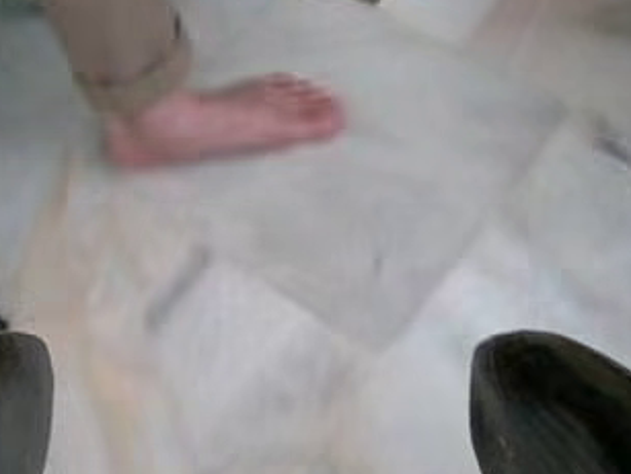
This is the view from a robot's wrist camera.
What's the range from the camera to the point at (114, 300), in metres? 0.762
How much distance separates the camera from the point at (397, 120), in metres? 0.837
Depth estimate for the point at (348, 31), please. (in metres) 0.887
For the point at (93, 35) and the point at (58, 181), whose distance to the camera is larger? point at (58, 181)
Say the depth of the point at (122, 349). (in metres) 0.738
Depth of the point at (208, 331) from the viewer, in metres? 0.741
